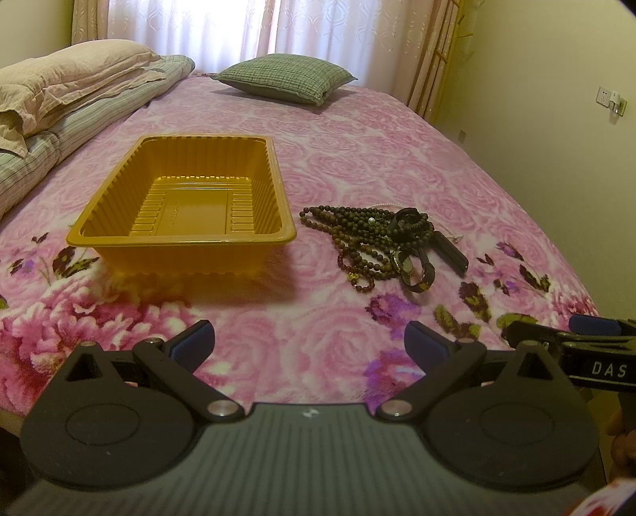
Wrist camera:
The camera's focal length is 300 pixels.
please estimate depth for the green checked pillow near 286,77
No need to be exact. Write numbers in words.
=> Eight hundred fifty-nine millimetres
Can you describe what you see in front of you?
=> I see a bed with a flowery cover, holding a plastic basket, a pile of dark beaded strings and bands, and pillows, with a curtained window behind it and gripper jaws in the foreground.
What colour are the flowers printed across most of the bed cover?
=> Mostly pink
